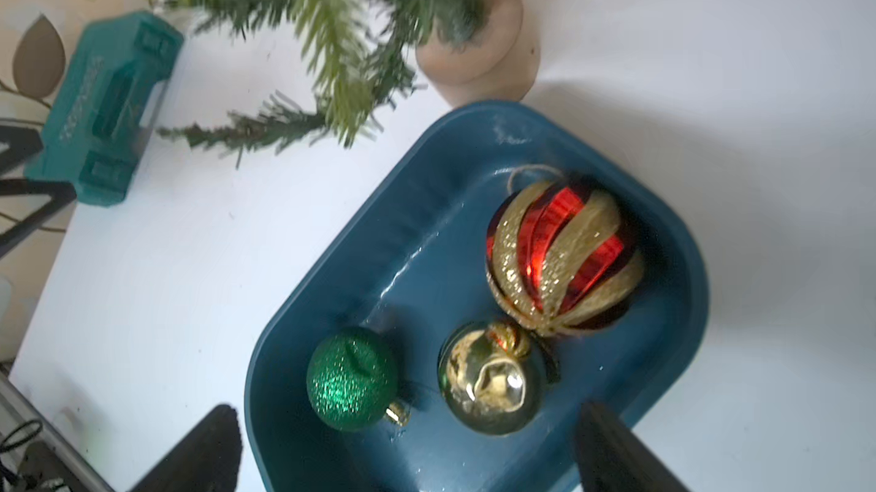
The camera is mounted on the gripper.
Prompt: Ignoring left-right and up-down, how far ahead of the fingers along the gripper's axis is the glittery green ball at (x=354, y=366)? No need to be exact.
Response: Roughly 12 centimeters.

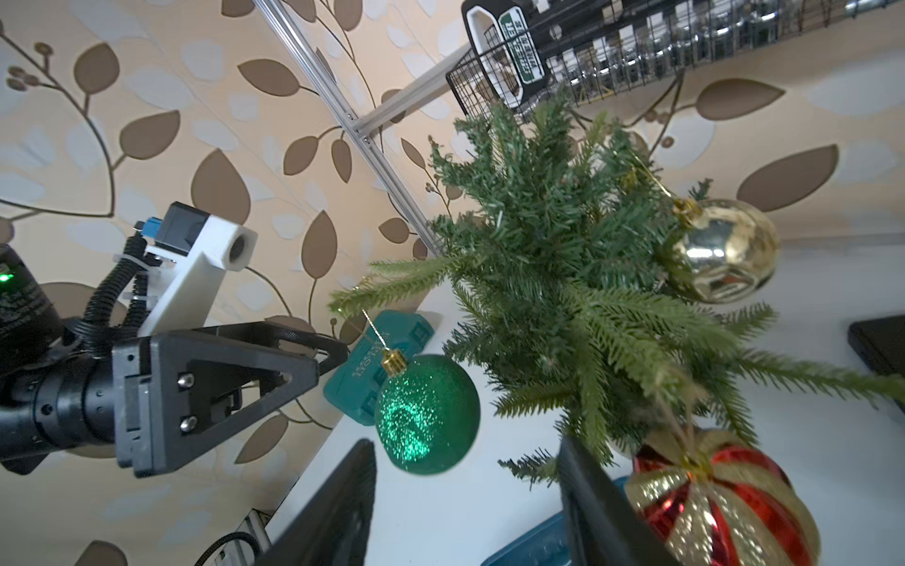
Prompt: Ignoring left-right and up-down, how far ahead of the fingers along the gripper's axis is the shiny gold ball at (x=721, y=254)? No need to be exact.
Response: Roughly 9 centimeters.

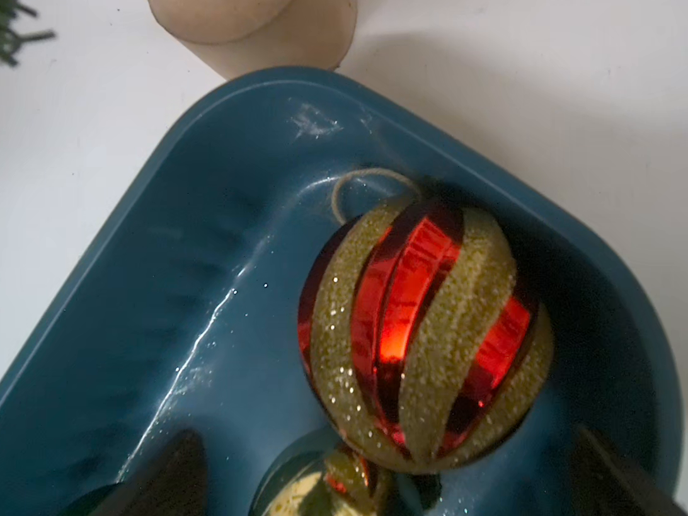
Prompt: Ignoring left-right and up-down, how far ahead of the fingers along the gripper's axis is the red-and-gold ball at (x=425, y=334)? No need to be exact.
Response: Roughly 2 centimeters.

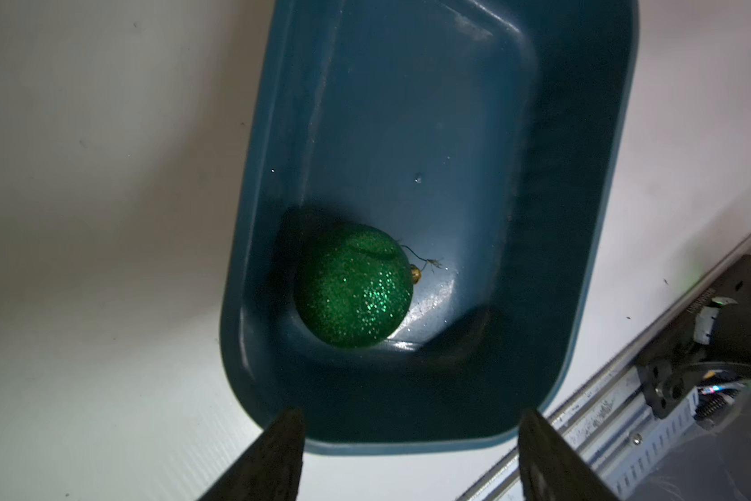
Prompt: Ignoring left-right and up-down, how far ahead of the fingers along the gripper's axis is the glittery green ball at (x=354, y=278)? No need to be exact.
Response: Roughly 5 centimeters.

